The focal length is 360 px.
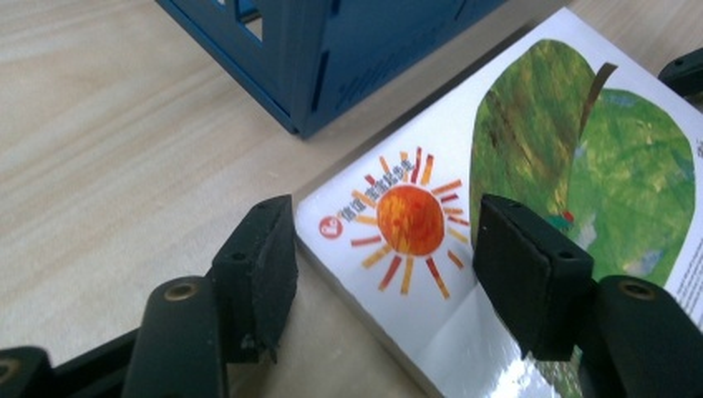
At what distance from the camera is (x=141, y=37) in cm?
13.2

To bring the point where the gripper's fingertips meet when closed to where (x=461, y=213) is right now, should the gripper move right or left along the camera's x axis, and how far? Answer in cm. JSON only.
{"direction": "right", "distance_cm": 2.2}

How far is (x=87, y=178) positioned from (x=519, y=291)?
12.1cm

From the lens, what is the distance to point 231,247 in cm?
7.1

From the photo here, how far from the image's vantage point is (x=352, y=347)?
0.342 ft

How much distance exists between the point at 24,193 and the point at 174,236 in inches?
1.68

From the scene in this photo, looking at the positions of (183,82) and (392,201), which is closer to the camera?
(392,201)

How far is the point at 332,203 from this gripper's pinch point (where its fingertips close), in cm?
2.2

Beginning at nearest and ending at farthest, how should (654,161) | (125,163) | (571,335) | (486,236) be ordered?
(571,335)
(486,236)
(125,163)
(654,161)

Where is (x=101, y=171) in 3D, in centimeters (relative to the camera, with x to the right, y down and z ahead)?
(-7.6, -0.8, 10.8)

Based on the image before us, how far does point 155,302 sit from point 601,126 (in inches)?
6.49

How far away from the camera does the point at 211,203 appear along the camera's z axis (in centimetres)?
11.2

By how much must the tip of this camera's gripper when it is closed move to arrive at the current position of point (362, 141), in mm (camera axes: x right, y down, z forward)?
(-6, -29, 22)

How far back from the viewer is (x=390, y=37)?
0.117 metres

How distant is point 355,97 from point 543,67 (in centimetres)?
8.7

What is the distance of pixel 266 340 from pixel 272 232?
22 mm

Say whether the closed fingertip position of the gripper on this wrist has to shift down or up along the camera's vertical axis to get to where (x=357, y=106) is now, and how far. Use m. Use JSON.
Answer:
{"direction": "up", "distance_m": 0.044}

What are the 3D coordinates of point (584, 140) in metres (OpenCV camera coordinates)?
(0.090, -0.023, 0.138)

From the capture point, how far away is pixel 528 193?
116 mm

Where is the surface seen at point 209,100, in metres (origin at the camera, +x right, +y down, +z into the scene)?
(-0.051, -0.035, 0.128)

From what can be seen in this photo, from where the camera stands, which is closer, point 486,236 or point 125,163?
point 486,236

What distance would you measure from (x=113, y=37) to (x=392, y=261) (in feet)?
0.418

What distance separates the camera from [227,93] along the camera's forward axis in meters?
0.131

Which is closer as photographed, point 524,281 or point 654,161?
point 524,281

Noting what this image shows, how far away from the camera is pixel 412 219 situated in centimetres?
10.0

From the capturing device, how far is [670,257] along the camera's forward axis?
0.116 metres

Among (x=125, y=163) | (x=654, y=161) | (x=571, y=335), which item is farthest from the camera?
(x=654, y=161)
